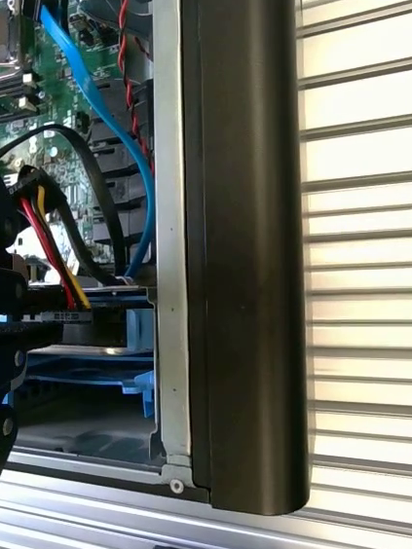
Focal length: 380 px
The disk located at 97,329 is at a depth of 0.162 meters.
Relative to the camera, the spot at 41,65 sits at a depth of 0.340 meters.
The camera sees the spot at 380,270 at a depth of 0.272 meters.
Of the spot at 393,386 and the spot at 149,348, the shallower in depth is the spot at 149,348.
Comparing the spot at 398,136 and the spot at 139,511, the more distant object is the spot at 139,511.
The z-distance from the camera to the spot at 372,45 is 0.279 meters.
